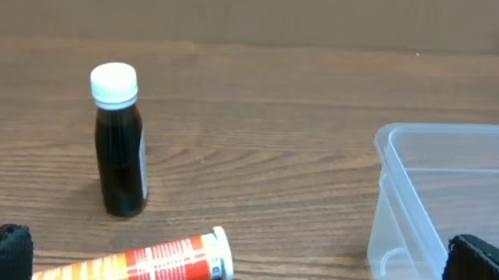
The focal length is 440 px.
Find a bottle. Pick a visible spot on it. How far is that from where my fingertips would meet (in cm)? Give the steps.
Where the fingertips would meet: at (234, 251), depth ≈ 9.5 cm
Bottle: at (119, 131), depth ≈ 29.0 cm
Forward = object depth − fingertip depth = 29.0 − 9.5 = 19.5 cm
Right of the fingertips ≈ -7.9 cm
Down from the fingertips ≈ -1.1 cm
Distance = √(forward² + right² + down²) = √(19.5² + (-7.9)² + (-1.1)²) = 21.1 cm
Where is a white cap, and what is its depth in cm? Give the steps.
Position in the image: (112, 75)
Opposite edges: (91, 88), (136, 83)
Apparent span = √((136 − 91)² + (88 − 83)²) = 45 px
True span ≈ 2.9 cm
Distance = focal length × true span ÷ apparent span = 440 × 2.9 ÷ 45 = 28.4 cm
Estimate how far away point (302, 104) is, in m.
0.48
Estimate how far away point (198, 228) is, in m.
0.32
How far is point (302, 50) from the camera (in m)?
0.61
